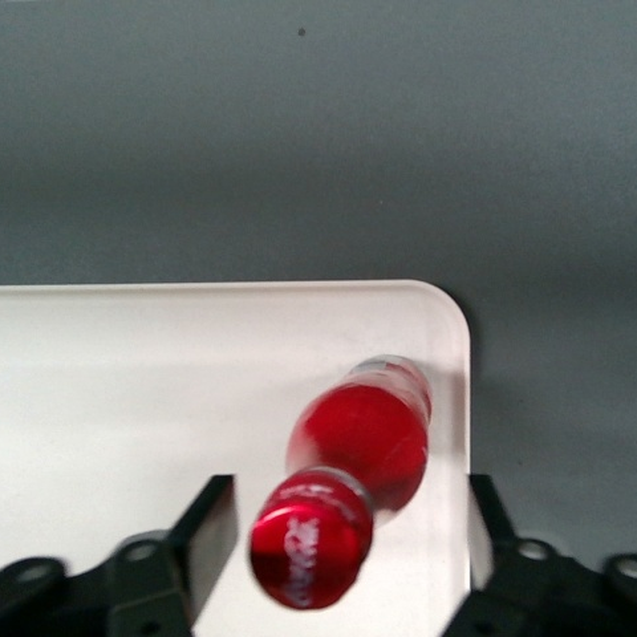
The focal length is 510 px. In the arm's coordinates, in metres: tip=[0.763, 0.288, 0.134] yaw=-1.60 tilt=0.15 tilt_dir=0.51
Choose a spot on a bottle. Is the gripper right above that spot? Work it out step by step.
Bottle: pixel (361, 446)
Spot straight below the gripper: (344, 494)
Error right in the image ≈ 0.006 m
Error up in the image ≈ 0.015 m
Image right, in the arm's axes = (cos(yaw), sin(yaw)) = (cos(-1.60), sin(-1.60)) = (-0.029, -1.000)
Image up, in the arm's axes = (-sin(yaw), cos(yaw)) = (1.000, -0.029)
Move = error right × image right + error up × image up = 0.006 × (-0.029, -1.000) + 0.015 × (1.000, -0.029) = (0.015, -0.006) m
New position = tip + move = (0.763, 0.288) + (0.015, -0.006) = (0.778, 0.282) m
Distance to move = √(0.015² + (-0.006)²) = 0.016 m
Lined up (within 0.02 m)? 0.016 < 0.02, so yes
